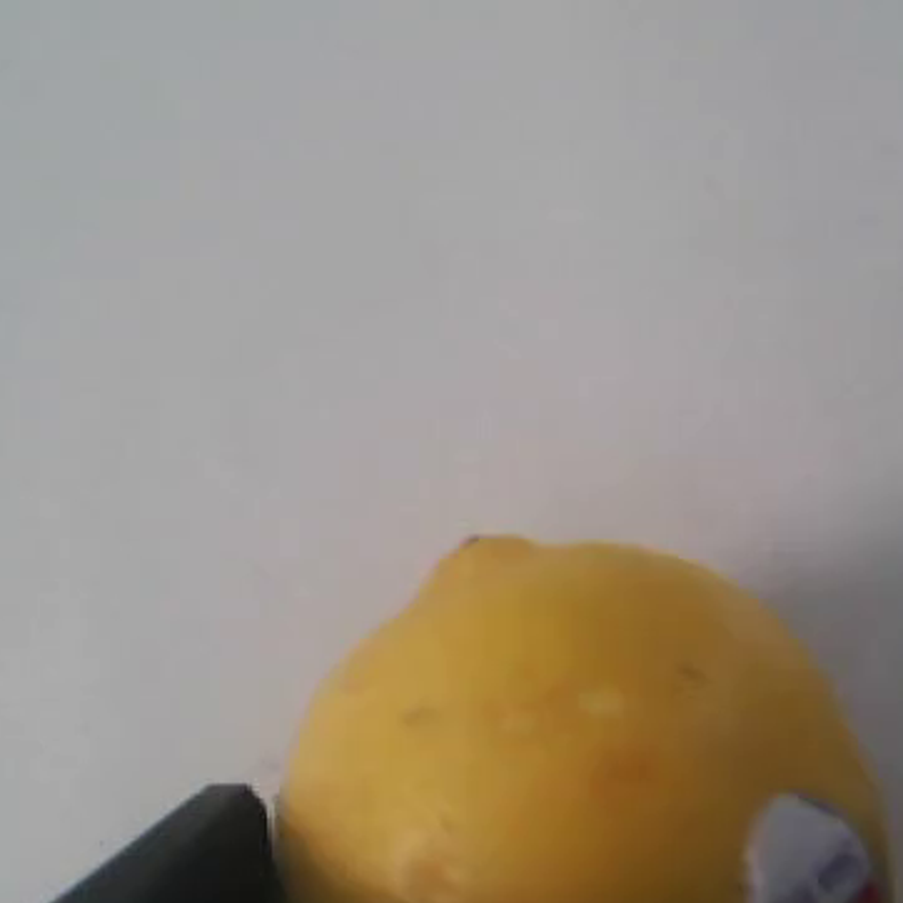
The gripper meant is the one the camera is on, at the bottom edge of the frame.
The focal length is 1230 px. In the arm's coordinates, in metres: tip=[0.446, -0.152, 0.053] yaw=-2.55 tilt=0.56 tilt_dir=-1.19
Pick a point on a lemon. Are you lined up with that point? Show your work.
Lemon: at (569, 871)
Going straight down, the gripper lands at: (633, 870)
Offset right in the picture ≈ -0.010 m
Offset up in the picture ≈ 0.002 m
Picture right, in the arm's axes = (cos(yaw), sin(yaw)) = (cos(-2.55), sin(-2.55)) = (-0.830, -0.558)
Picture up, in the arm's axes = (-sin(yaw), cos(yaw)) = (0.558, -0.830)
Move = offset right × picture right + offset up × picture up = -0.010 × (-0.830, -0.558) + 0.002 × (0.558, -0.830) = (0.009, 0.004) m
Target = tip + move = (0.446, -0.152) + (0.009, 0.004) = (0.455, -0.148) m
Distance to move = √(0.009² + 0.004²) = 0.010 m
Lined up (within 0.02 m)? 0.010 < 0.02, so yes
